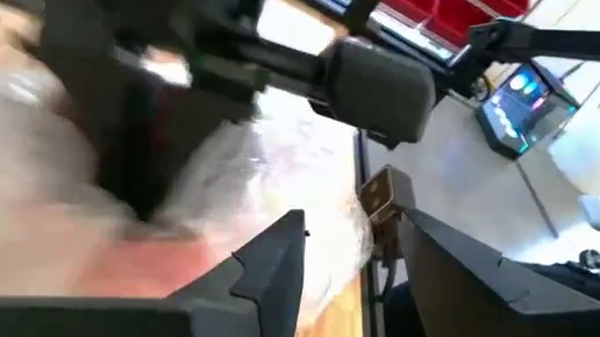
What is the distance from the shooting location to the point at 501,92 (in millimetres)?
3198

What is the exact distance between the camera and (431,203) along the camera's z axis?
6.443ft

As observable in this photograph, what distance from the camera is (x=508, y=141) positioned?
289.5 cm

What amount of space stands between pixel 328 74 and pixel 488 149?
3.10 meters

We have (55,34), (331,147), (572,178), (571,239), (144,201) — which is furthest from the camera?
(572,178)

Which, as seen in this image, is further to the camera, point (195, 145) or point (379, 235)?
point (379, 235)

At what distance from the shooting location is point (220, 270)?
71mm

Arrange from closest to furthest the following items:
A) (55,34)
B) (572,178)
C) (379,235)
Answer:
(55,34) < (379,235) < (572,178)

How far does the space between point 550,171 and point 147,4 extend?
3.87 metres

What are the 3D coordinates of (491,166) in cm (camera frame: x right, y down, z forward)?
(138.2, -1.3, 267.4)

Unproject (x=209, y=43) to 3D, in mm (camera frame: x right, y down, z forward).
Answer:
(-32, -45, 135)

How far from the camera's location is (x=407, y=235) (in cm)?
10.0

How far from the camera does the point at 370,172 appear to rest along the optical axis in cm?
41.1

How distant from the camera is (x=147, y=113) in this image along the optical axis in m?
0.14

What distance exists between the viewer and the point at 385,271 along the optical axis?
30.9 cm

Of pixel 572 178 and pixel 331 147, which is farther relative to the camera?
pixel 572 178

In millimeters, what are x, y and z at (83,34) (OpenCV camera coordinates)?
(-71, -44, 123)

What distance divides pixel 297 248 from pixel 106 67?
91 mm

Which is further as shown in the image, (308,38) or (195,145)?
(308,38)

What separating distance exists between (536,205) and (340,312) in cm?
289.2

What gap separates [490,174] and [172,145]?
2.79 metres

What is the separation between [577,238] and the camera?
2579 mm

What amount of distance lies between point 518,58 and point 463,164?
6.396ft
